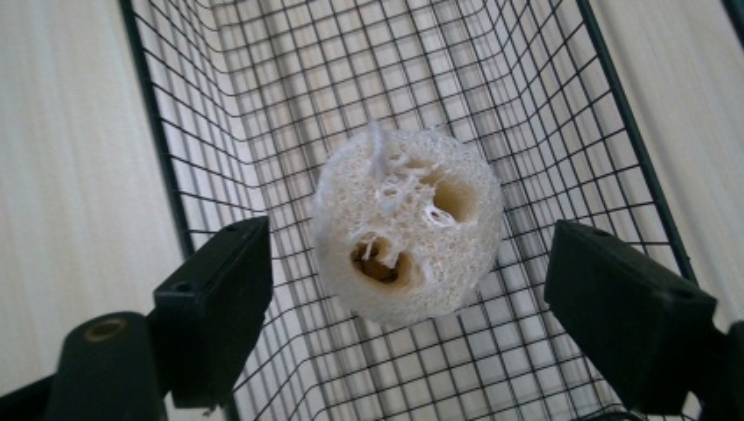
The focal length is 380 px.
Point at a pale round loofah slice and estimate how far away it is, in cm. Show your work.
Pixel: (406, 218)
Edges: (391, 323), (419, 132)
Size in pixels = √((419 - 391)² + (323 - 132)²) = 193 px
Real size ≈ 5.8 cm
Depth = focal length · real size / size in pixels = 380 · 5.8 / 193 = 11.4 cm
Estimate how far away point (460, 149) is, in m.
0.113
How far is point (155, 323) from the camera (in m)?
0.064
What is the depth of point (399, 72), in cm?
20.3
